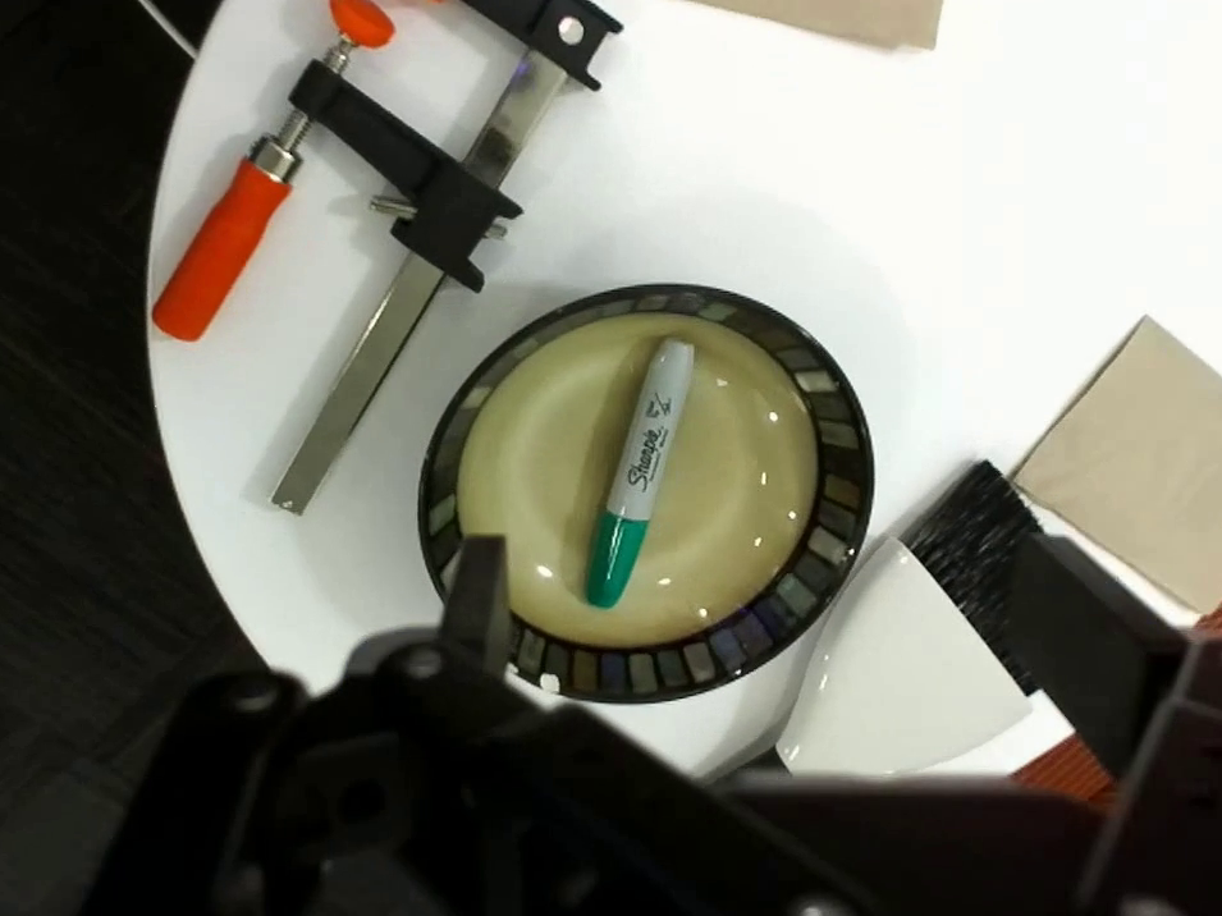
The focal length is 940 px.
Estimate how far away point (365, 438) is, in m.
0.431
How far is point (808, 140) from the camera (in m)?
0.409
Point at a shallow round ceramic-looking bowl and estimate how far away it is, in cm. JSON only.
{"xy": [758, 522], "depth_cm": 45.5}
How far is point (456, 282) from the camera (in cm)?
41.0
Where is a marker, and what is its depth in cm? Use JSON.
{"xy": [632, 494], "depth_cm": 41.1}
